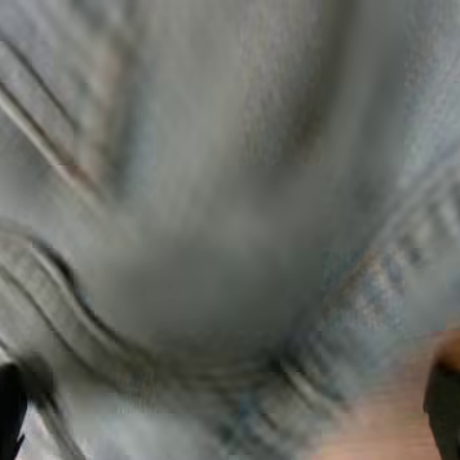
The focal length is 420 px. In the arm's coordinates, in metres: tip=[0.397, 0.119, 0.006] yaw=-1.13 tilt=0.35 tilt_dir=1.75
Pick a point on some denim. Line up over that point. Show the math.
Denim: pixel (189, 198)
Where the gripper would land: (257, 342)
Error right in the picture: about -0.019 m
Error up in the picture: about 0.038 m
Picture right, in the arm's axes = (cos(yaw), sin(yaw)) = (cos(-1.13), sin(-1.13)) = (0.427, -0.904)
Picture up, in the arm's axes = (-sin(yaw), cos(yaw)) = (0.904, 0.427)
Move = error right * picture right + error up * picture up = -0.019 * (0.427, -0.904) + 0.038 * (0.904, 0.427) = (0.026, 0.033) m
New position = tip + move = (0.397, 0.119) + (0.026, 0.033) = (0.423, 0.152) m
Distance to move = sqrt(0.026^2 + 0.033^2) = 0.042 m
Lined up to begin with (within 0.02 m)? 0.042 >= 0.02, so no
